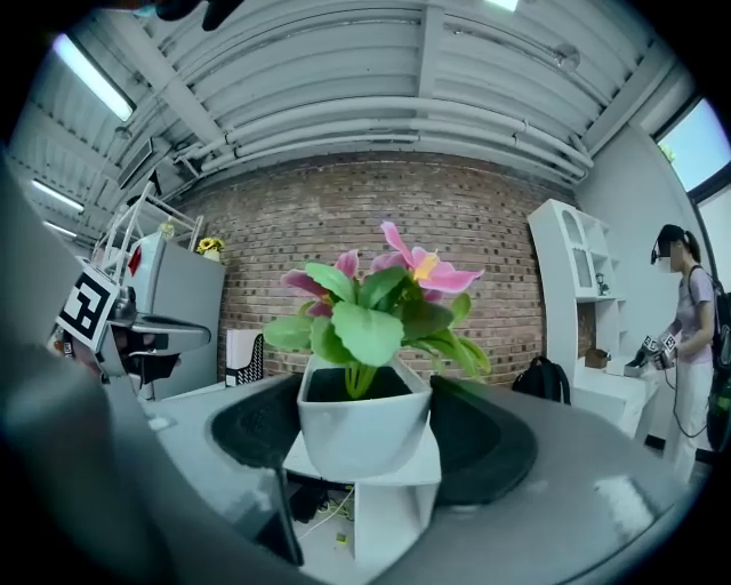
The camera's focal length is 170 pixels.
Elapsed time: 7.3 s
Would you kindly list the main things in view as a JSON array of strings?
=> ["potted plant with pink flowers", "brick wall", "refrigerator", "yellow flowers", "white cabinet", "black backpack", "person", "window", "ceiling lights", "ceiling pipes", "black and white square marker"]
State how much farther from the camera point (238, 173) is than the white square pot at (362, 430). Give it in centimeters.
=> approx. 123.9 centimeters
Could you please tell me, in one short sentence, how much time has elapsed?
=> The elapsed time is 7.3 seconds.
Distance from point (222, 290) to point (294, 297)? Give it in centimeters.
=> approx. 56.8 centimeters
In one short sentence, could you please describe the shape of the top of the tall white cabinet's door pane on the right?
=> The top of the door pane is arched.
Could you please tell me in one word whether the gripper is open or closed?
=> Open
From the camera, how far is point (222, 290)? Give it in centimeters.
=> approx. 101.6 centimeters
